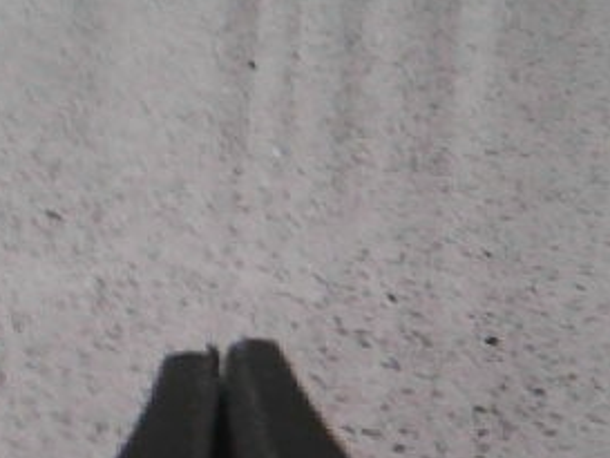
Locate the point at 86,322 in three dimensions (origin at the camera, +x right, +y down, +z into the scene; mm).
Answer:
(-53, 23, 265)

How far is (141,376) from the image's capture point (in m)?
0.249

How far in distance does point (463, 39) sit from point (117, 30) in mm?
137

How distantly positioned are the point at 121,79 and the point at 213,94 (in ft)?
0.122

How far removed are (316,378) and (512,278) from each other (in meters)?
0.064

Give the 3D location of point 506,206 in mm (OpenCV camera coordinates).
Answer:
(56, -7, 313)

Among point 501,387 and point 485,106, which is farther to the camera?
point 485,106

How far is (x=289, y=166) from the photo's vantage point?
334 millimetres

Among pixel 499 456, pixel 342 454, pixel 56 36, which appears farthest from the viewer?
pixel 56 36

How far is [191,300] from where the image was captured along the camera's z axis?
273 mm

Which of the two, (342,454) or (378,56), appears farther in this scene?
(378,56)

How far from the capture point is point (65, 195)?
0.317 metres

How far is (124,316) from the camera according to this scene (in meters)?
0.267

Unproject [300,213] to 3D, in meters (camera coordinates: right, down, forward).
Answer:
(-0.001, -0.004, 0.309)

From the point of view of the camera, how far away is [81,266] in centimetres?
28.5

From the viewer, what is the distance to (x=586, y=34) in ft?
1.395

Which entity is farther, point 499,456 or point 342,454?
point 499,456

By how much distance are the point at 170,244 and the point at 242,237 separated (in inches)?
0.77

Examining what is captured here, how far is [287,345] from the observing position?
259 mm

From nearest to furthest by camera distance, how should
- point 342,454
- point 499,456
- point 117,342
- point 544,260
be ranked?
1. point 342,454
2. point 499,456
3. point 117,342
4. point 544,260

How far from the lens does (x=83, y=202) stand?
315 mm

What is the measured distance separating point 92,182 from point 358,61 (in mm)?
126

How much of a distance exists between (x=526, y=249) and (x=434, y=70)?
12.0 centimetres
